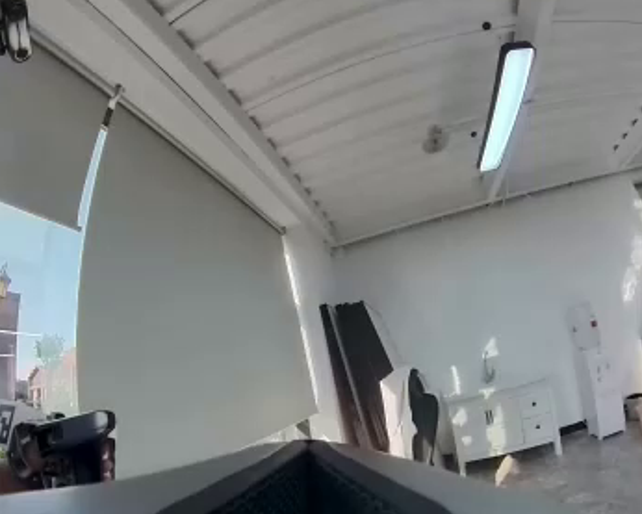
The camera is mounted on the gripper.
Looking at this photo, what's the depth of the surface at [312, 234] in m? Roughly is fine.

approx. 3.0 metres

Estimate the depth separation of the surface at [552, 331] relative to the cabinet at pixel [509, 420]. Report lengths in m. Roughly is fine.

approx. 0.5 metres

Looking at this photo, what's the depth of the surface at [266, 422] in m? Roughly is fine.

approx. 1.4 metres

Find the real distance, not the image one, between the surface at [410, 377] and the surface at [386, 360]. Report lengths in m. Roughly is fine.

approx. 0.7 metres

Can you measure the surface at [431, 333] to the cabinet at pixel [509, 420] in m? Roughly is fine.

approx. 1.2 metres

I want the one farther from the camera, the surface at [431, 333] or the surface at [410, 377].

the surface at [431, 333]

